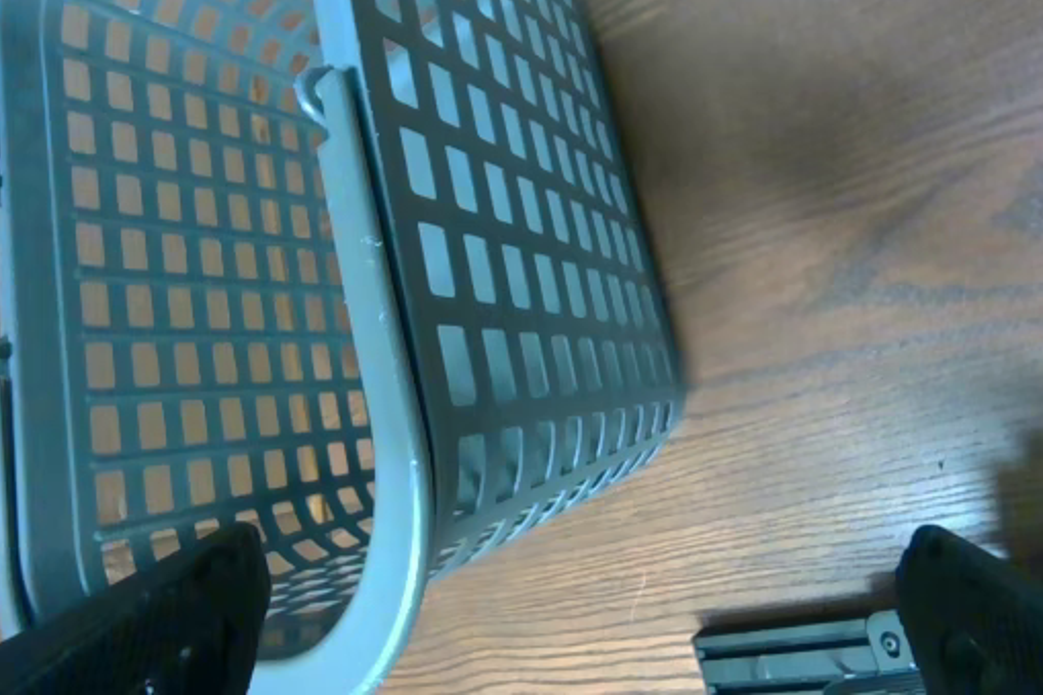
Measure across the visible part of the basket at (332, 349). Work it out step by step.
True size ≈ 31.2 cm
Edge pixels: (5, 323), (666, 323)
Size in pixels = 666 − 5 = 661 px
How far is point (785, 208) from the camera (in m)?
0.388
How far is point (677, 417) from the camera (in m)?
0.402
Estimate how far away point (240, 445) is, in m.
0.344
